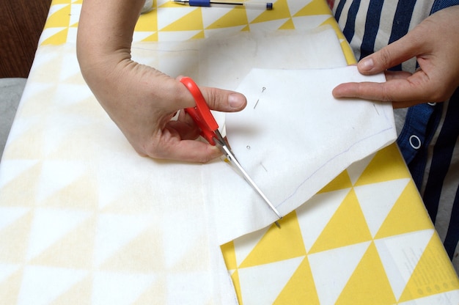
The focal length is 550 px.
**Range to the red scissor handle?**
24.6 inches

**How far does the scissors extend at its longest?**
8.0 inches

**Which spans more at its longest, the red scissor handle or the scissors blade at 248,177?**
The scissors blade

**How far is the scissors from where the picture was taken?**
25.4 inches

